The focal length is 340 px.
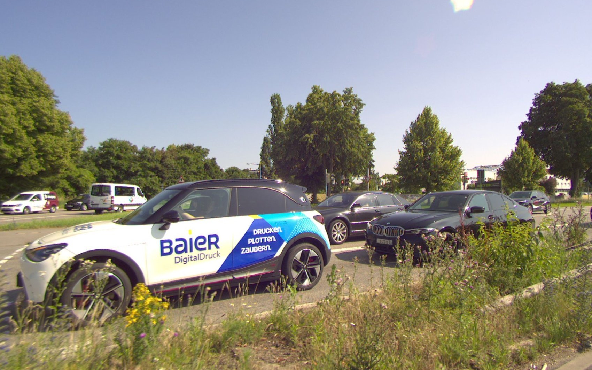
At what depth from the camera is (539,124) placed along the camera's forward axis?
5118 centimetres

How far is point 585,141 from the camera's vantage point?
151 feet

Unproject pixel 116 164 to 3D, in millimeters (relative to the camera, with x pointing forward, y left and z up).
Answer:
(66380, 35288, 3799)

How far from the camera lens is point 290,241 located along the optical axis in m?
5.09

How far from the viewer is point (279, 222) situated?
496 centimetres

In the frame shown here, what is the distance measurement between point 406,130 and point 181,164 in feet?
177

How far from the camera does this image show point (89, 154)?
63722 millimetres

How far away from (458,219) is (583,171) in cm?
7115

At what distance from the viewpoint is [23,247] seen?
29.6 feet

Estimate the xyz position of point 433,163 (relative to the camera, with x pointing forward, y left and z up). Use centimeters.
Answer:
(3694, -1461, 216)

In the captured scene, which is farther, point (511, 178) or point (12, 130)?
point (511, 178)

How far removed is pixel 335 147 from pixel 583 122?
33.8 m

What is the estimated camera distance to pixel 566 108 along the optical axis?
155ft

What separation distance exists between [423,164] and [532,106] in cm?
3009

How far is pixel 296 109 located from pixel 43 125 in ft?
94.1

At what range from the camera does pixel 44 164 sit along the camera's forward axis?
34424mm

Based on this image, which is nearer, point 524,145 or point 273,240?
point 273,240

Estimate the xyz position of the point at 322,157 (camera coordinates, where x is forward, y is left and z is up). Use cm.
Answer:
(4038, -306, 313)

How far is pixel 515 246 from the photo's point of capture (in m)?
4.54

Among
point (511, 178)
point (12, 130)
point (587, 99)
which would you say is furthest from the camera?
point (587, 99)

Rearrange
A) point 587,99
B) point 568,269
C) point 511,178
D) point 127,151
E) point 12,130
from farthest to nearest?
point 127,151 → point 587,99 → point 511,178 → point 12,130 → point 568,269

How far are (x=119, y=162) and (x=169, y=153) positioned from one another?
14.1 metres

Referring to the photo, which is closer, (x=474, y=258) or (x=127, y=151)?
(x=474, y=258)
